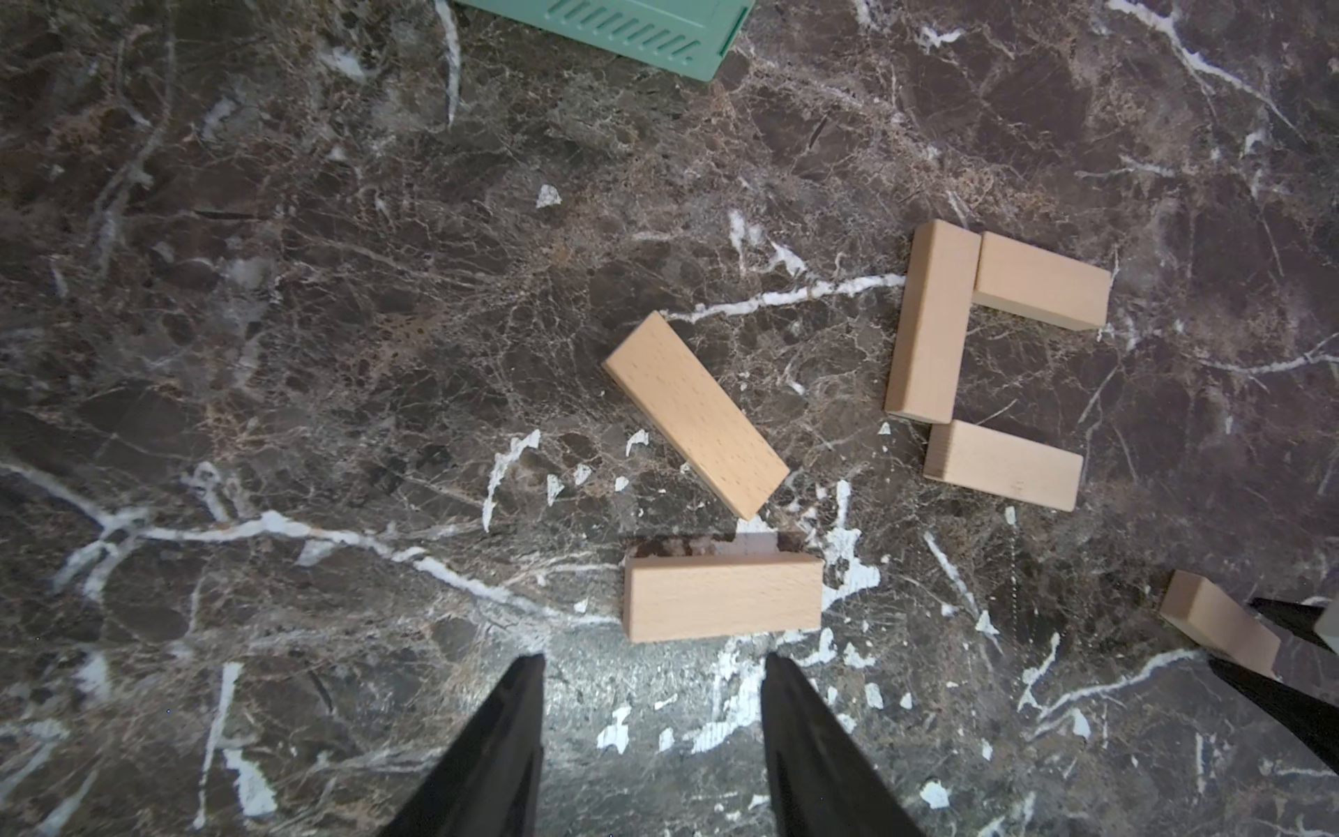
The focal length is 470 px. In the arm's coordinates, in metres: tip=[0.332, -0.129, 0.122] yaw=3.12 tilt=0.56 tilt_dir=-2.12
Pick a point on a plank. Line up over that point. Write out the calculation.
Plank: at (657, 370)
Where the gripper would land: (578, 548)
Error right in the image ~ 0.030 m
Error up in the image ~ 0.070 m
Image right, in the arm's axes = (cos(yaw), sin(yaw)) = (cos(3.12), sin(3.12)) = (-1.000, 0.022)
Image up, in the arm's axes = (-sin(yaw), cos(yaw)) = (-0.022, -1.000)
Move = error right * image right + error up * image up = 0.030 * (-1.000, 0.022) + 0.070 * (-0.022, -1.000) = (-0.032, -0.069) m
Target = tip + move = (0.332, -0.129) + (-0.032, -0.069) = (0.300, -0.198) m
Distance to move = sqrt((-0.032)**2 + (-0.069)**2) = 0.076 m
Already lined up (within 0.02 m)? 0.076 >= 0.02, so no
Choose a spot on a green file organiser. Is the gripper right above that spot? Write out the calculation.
Green file organiser: at (676, 36)
Where the gripper would land: (578, 548)
Error right in the image ~ 0.035 m
Error up in the image ~ 0.194 m
Image right, in the arm's axes = (cos(yaw), sin(yaw)) = (cos(3.12), sin(3.12)) = (-1.000, 0.022)
Image up, in the arm's axes = (-sin(yaw), cos(yaw)) = (-0.022, -1.000)
Move = error right * image right + error up * image up = 0.035 * (-1.000, 0.022) + 0.194 * (-0.022, -1.000) = (-0.039, -0.193) m
Target = tip + move = (0.332, -0.129) + (-0.039, -0.193) = (0.293, -0.322) m
Distance to move = sqrt((-0.039)**2 + (-0.193)**2) = 0.197 m
Lined up (within 0.02 m)? 0.197 >= 0.02, so no
